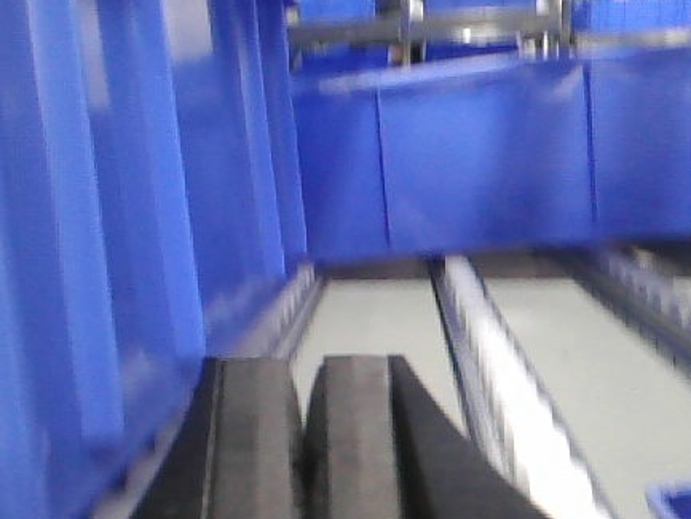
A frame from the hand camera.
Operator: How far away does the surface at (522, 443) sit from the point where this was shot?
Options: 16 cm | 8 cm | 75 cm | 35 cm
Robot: 35 cm
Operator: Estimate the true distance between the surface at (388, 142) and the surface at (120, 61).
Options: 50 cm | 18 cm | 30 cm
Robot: 50 cm
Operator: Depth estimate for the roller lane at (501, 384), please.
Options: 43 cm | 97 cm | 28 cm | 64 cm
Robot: 43 cm
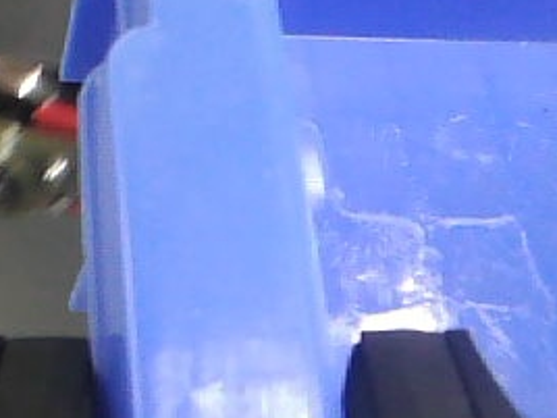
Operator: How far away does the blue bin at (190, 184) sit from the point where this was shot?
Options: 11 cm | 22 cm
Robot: 11 cm
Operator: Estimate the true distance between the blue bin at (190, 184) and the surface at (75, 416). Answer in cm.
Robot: 3 cm.
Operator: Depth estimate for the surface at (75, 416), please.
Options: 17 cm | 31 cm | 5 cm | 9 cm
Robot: 9 cm
